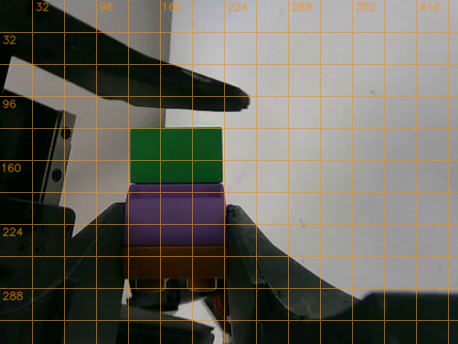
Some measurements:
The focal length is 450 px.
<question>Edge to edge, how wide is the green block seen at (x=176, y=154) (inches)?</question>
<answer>about 0.7in</answer>
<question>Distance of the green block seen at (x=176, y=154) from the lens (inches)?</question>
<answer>about 6.0in</answer>
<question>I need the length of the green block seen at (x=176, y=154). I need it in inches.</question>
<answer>about 1.2in</answer>
